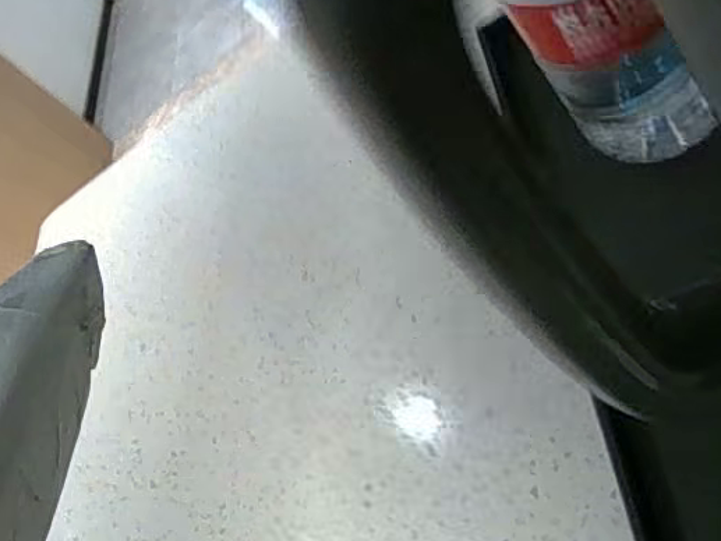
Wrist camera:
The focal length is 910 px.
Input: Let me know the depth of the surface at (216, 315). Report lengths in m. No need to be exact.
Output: 0.56
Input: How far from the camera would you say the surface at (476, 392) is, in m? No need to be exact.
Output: 0.40
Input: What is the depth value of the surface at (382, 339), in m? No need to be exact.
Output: 0.46
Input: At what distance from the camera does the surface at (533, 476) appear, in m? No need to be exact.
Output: 0.36
